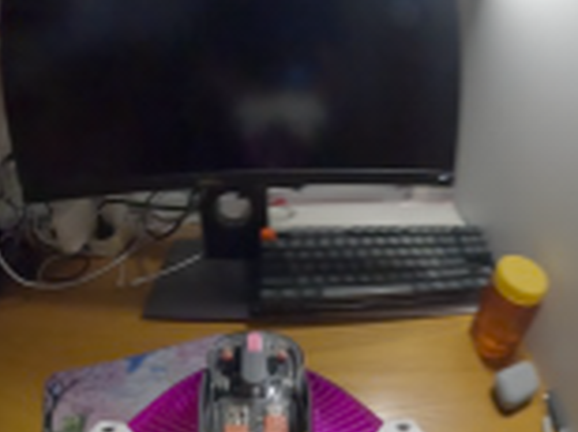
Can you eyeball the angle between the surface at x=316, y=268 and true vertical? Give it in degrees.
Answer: 76
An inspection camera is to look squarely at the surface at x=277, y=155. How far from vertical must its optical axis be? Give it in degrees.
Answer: 86
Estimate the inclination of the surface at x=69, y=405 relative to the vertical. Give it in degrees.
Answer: 89
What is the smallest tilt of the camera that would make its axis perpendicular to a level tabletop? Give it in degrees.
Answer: 61
